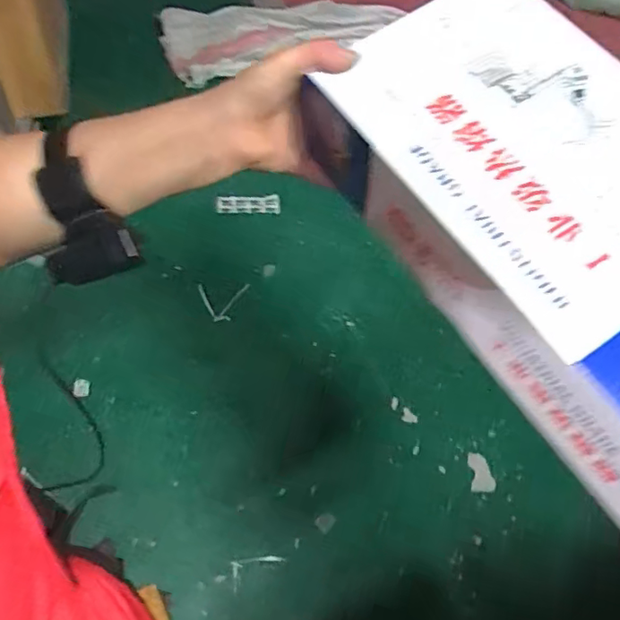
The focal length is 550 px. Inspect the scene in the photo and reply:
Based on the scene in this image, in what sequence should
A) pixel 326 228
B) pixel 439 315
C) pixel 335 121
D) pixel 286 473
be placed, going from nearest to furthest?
1. pixel 335 121
2. pixel 286 473
3. pixel 439 315
4. pixel 326 228

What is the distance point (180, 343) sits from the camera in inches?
51.55

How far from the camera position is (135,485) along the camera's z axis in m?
1.08

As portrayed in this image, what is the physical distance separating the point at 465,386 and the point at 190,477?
64.7 cm

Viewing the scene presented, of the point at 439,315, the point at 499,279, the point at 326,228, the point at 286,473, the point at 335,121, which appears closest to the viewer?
the point at 499,279

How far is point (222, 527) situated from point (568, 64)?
0.97 m

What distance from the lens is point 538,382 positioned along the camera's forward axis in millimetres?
334

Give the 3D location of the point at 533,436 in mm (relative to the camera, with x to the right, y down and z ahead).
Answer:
(493, 280, 1210)

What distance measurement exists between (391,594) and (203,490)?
410 mm

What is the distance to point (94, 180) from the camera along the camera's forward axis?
1.285 ft

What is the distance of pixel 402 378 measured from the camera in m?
1.29

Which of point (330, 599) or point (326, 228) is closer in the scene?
point (330, 599)

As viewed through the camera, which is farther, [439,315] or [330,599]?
[439,315]

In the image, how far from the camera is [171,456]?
1140mm

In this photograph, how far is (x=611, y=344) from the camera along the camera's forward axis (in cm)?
29.2

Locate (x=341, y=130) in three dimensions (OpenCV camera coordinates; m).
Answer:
(0.022, -0.122, 0.372)

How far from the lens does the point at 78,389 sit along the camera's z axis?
119.3 centimetres

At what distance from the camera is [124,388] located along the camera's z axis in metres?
1.21

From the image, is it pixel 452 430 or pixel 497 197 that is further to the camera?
pixel 452 430

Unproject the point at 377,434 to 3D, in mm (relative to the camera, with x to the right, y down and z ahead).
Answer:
(151, 279, 1223)

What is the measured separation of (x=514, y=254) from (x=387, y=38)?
0.593 ft

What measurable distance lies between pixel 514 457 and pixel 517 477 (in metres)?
0.04

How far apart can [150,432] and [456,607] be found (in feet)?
2.26
